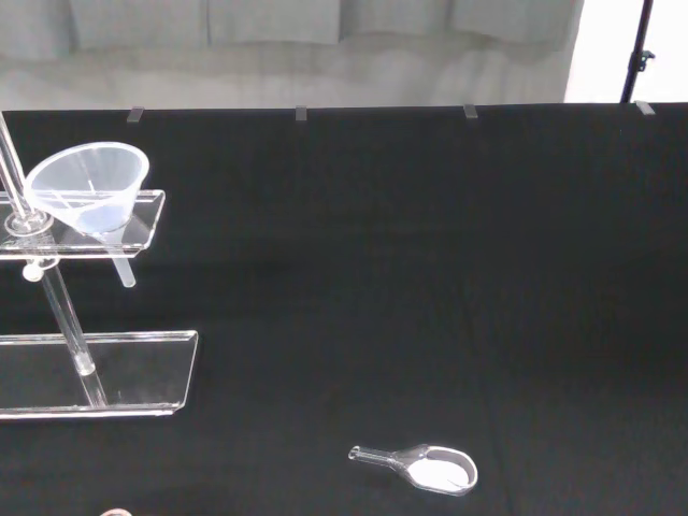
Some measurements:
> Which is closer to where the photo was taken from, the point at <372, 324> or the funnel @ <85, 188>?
funnel @ <85, 188>
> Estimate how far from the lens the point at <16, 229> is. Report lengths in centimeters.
50.0
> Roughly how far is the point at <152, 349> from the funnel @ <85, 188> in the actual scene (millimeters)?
197
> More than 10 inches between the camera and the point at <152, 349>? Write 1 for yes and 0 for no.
1
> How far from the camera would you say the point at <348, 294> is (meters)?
0.721
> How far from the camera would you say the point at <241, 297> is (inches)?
28.1
